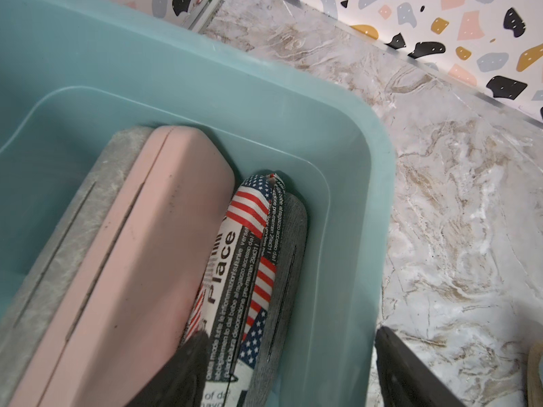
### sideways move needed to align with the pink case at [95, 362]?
Left by 8.8 cm.

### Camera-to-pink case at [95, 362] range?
10.3 cm.

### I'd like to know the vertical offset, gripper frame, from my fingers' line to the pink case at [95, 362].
Down by 1.5 cm.

